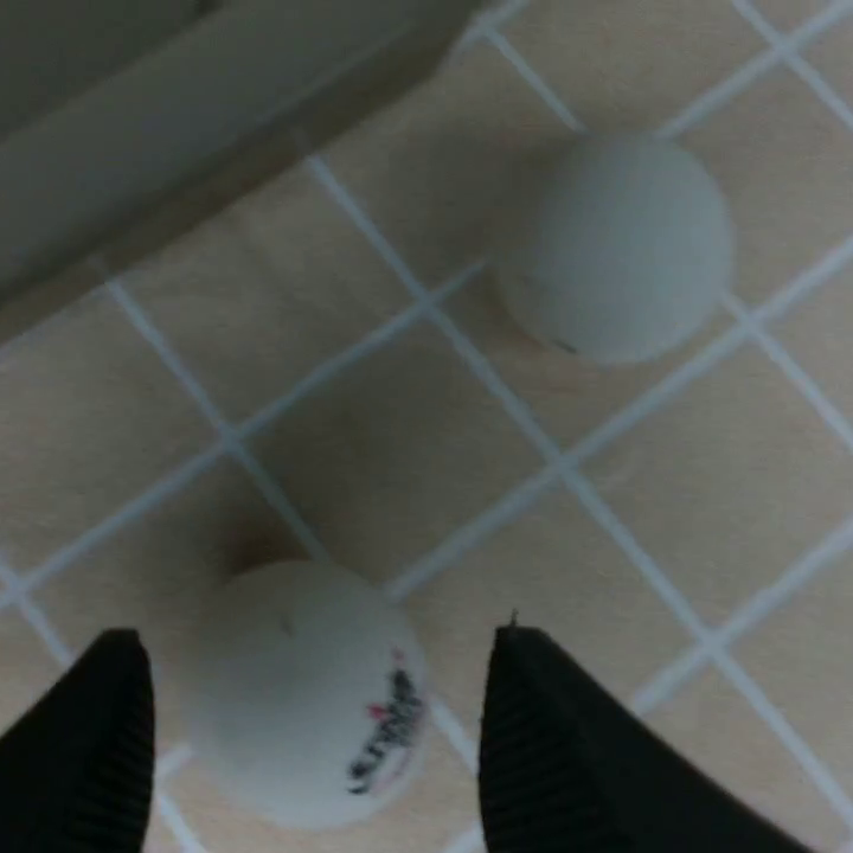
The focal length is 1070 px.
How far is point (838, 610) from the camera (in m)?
0.19
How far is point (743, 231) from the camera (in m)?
0.21
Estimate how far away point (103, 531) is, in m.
0.19
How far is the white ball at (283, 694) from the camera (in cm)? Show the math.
True size ~ 3.5 cm
Endpoints: (189, 689), (424, 702)
Size in the image = sqrt((424 - 189)**2 + (702 - 689)**2) = 235 px
Depth = focal length * true size / size in the image = 1070 * 3.5 / 235 = 15.9 cm
